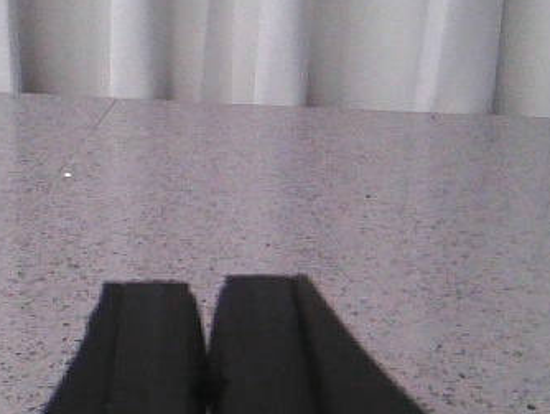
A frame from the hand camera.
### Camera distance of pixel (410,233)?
~47.5 cm

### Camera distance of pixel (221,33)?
~72.2 cm

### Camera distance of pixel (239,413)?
~8.3 cm

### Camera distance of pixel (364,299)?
~39.8 cm

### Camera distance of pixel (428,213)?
~50.7 cm

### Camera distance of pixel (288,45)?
~70.6 cm

